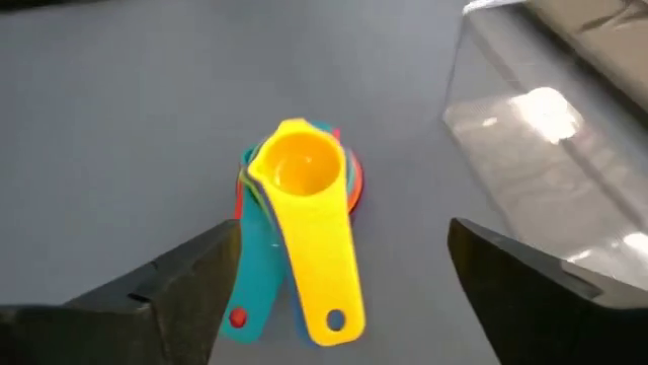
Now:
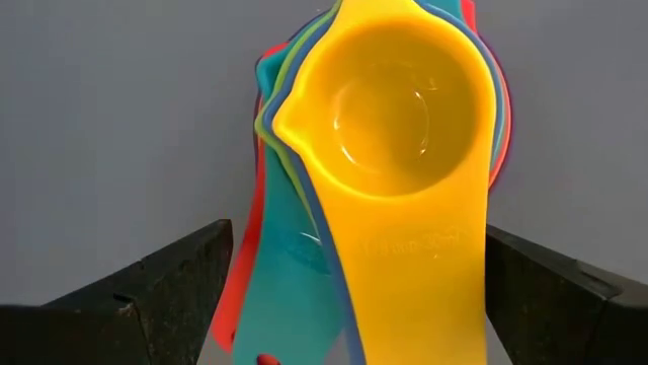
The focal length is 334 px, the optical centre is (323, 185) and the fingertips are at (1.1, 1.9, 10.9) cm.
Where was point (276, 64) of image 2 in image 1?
[249, 151]
